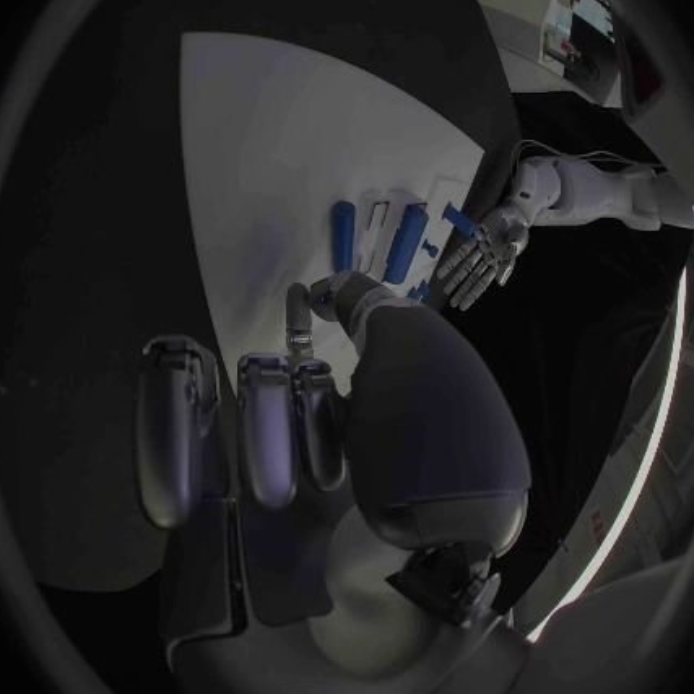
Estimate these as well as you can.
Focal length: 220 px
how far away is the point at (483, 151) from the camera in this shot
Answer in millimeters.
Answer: 249 millimeters
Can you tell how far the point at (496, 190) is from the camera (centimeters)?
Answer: 45.0 centimeters
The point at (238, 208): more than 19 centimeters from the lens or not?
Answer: no
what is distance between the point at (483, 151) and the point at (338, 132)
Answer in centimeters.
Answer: 30.5 centimeters
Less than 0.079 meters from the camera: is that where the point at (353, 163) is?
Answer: no
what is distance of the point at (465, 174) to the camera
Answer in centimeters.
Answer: 24.6 centimeters
